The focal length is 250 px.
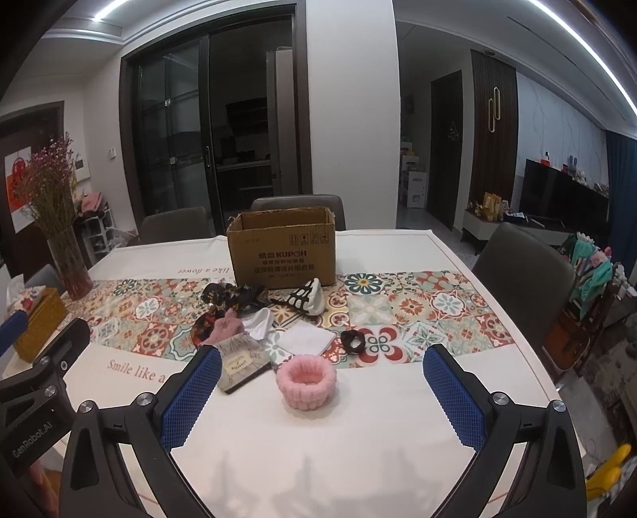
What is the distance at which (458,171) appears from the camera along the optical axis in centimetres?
247.4

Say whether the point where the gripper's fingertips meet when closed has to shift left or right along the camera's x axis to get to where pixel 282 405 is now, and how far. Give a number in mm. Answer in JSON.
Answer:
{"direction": "left", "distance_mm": 59}

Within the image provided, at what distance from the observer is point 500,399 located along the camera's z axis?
6.0 centimetres

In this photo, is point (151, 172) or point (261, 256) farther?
point (151, 172)

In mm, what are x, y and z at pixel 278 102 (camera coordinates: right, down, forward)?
(-320, -1241, 1438)

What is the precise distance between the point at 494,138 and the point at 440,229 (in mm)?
1383

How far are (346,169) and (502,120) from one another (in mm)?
2066

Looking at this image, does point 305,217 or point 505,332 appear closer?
point 505,332

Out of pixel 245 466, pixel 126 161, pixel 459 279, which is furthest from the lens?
pixel 126 161

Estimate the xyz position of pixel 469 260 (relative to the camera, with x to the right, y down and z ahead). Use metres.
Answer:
(1.472, -0.142, 2.143)

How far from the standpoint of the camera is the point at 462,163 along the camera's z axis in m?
2.328

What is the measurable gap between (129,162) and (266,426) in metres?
2.206

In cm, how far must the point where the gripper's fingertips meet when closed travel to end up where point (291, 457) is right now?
23.1

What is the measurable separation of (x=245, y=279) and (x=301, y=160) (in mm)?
1204

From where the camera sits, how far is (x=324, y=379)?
0.996ft

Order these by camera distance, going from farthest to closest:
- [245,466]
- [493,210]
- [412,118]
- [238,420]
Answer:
[412,118] → [493,210] → [238,420] → [245,466]

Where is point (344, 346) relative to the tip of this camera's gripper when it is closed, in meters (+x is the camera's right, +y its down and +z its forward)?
(0.036, 0.084, 0.271)

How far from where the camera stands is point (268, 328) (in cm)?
43.8

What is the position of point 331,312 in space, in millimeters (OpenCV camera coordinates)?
(17, 77, 491)

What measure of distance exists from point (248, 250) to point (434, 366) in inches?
18.44

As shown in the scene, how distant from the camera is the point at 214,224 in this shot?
1.787 m

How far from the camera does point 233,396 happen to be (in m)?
0.325

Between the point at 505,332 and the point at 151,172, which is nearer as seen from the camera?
the point at 505,332

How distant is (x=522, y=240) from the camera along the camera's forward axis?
1.740ft

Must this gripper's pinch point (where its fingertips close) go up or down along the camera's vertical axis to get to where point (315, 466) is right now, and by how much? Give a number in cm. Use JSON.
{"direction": "down", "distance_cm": 20.0}

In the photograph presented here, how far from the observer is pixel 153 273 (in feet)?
2.170

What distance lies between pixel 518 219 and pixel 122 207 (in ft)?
12.904
